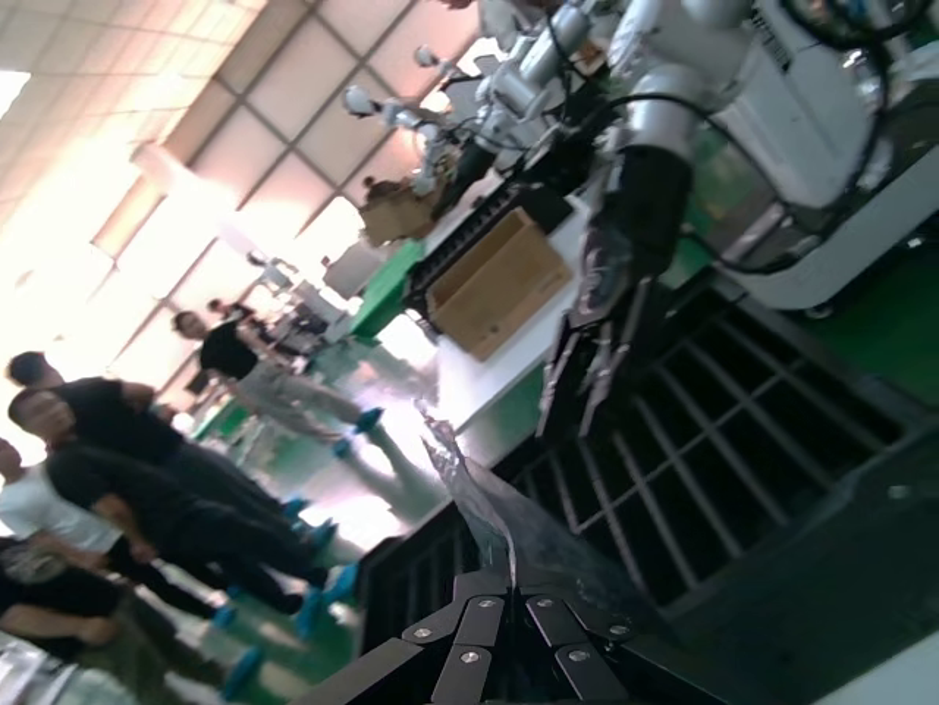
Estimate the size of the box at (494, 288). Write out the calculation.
True span ≈ 30.4 cm
Endpoints: (445, 334), (546, 240)
Span in the image = √((546 - 445)² + (334 - 240)²) = 138 px
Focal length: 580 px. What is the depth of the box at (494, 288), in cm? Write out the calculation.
Distance = focal length · true span / span in the image = 580 · 30.4 / 138 = 127.8 cm
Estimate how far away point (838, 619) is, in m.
0.374
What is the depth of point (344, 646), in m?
2.441
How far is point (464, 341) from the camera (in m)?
1.312
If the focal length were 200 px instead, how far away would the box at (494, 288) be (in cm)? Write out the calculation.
Distance = focal length · true span / span in the image = 200 · 30.4 / 138 = 44.1 cm
